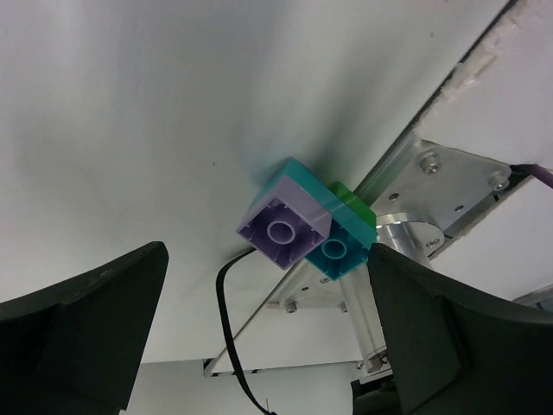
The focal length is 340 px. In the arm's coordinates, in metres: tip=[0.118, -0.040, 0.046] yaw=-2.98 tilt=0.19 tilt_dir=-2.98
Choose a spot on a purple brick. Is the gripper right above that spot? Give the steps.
Purple brick: pixel (287, 224)
Spot straight below the gripper: (260, 223)
Offset right in the image ≈ 0.012 m
Offset up in the image ≈ 0.006 m
Image right, in the arm's axes = (cos(yaw), sin(yaw)) = (cos(-2.98), sin(-2.98)) = (-0.987, -0.161)
Image up, in the arm's axes = (-sin(yaw), cos(yaw)) = (0.161, -0.987)
Move = offset right × image right + offset up × image up = 0.012 × (-0.987, -0.161) + 0.006 × (0.161, -0.987) = (-0.011, -0.008) m
New position = tip + move = (0.118, -0.040) + (-0.011, -0.008) = (0.107, -0.048) m
Length of the move = √((-0.011)² + (-0.008)²) = 0.014 m
Lined up (within 0.02 m)? 0.014 < 0.02, so yes
